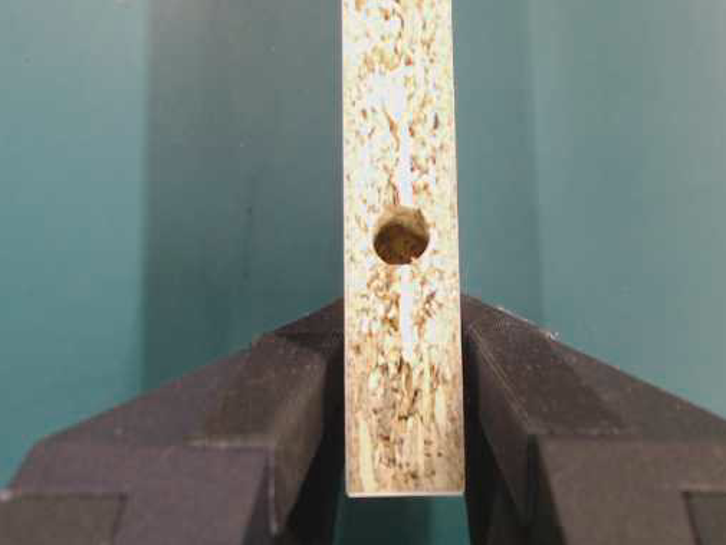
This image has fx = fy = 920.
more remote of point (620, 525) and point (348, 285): Point (348, 285)
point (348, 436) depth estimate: 13 cm
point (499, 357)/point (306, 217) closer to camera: Point (499, 357)
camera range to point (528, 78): 18 cm
